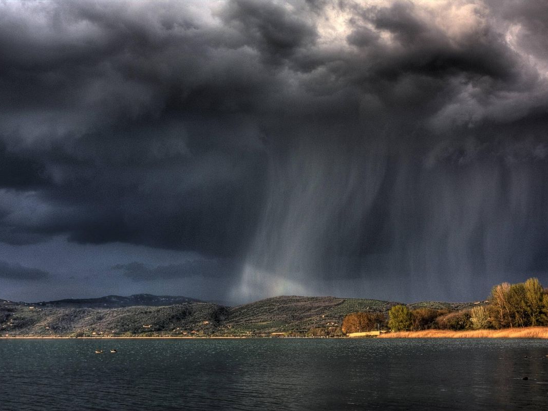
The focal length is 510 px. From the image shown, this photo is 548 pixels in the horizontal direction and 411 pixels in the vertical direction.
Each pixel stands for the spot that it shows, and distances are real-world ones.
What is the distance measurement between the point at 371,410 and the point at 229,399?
14626mm

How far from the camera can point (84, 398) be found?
52.0 m

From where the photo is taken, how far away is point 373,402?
44.6 m

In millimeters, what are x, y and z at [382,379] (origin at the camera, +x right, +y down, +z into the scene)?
(13128, 21162, 61284)

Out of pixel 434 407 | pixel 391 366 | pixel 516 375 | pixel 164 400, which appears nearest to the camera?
pixel 434 407

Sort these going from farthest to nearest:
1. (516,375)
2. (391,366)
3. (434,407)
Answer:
1. (391,366)
2. (516,375)
3. (434,407)

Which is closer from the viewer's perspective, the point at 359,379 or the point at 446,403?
the point at 446,403

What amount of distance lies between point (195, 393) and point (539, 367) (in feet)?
146

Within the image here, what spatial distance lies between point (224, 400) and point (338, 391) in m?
12.1

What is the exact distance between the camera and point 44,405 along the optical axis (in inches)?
1901

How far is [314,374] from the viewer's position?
70.7 metres

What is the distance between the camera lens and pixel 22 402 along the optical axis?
165 feet

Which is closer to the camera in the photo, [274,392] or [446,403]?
[446,403]

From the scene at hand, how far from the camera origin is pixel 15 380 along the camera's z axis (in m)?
70.4

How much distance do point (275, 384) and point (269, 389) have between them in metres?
4.65

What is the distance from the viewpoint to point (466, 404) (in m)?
42.1

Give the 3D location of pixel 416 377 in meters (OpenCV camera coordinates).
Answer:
(17.46, 21.12, 61.83)

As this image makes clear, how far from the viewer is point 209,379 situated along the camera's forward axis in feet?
219

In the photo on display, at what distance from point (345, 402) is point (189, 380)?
1092 inches

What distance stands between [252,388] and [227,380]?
30.3 ft

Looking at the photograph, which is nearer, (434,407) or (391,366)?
(434,407)

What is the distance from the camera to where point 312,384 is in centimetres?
5863

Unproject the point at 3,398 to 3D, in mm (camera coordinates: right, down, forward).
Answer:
(-28068, 20098, 52914)
